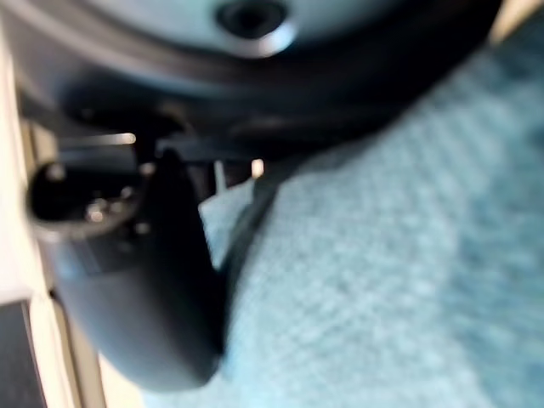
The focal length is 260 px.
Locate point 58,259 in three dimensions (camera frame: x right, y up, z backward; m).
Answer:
(-0.051, -0.011, -0.061)

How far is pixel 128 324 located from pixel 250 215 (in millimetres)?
48

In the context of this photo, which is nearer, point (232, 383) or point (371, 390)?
point (371, 390)

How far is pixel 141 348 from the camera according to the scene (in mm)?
80

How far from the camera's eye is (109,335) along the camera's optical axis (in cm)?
7.5

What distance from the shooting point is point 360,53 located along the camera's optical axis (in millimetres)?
47

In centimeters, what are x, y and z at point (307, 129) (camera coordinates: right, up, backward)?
(0.9, 2.0, -6.1)

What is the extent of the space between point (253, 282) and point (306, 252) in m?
0.022

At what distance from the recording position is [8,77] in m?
0.510

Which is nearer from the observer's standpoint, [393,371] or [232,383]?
[393,371]

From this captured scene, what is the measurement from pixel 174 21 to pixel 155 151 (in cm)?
3.2

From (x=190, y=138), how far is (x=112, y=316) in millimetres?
54

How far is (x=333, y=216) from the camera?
2.49 inches

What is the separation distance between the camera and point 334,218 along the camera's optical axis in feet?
0.206

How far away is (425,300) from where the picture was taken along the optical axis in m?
0.045

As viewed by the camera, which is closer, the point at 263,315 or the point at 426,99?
the point at 426,99

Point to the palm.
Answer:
[144,256]

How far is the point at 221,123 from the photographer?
5.9 centimetres
